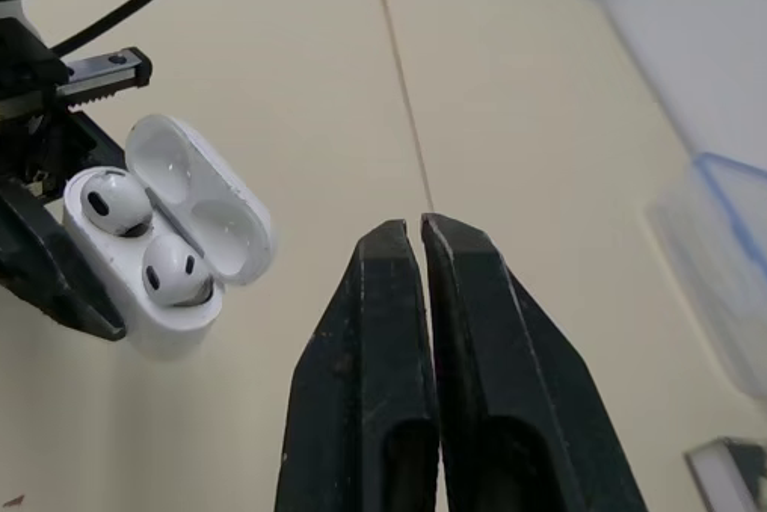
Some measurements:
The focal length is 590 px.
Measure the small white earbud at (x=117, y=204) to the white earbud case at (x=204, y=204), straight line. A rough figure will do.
2 cm
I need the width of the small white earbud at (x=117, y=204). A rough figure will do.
2 cm
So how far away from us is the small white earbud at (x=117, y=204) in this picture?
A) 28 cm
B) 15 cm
B
